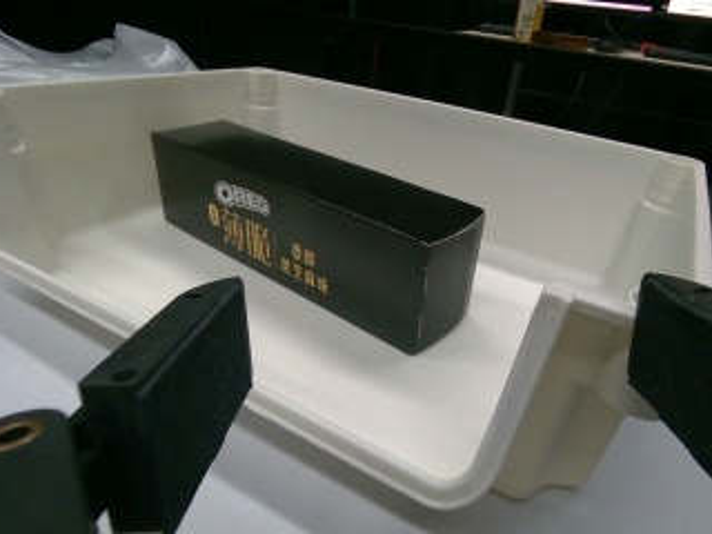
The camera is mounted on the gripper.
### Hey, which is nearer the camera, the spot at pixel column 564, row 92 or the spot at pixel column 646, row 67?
The spot at pixel column 646, row 67 is closest.

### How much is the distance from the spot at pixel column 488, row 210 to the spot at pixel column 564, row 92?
Around 76.7 in, point to point.

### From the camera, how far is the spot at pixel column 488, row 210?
About 11.8 in.

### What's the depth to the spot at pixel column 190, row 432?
Depth: 2.9 in.

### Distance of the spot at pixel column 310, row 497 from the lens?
6.0 in from the camera.

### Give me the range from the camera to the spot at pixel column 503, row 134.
Approximately 11.1 in.

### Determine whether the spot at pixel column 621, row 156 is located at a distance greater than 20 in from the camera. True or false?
false

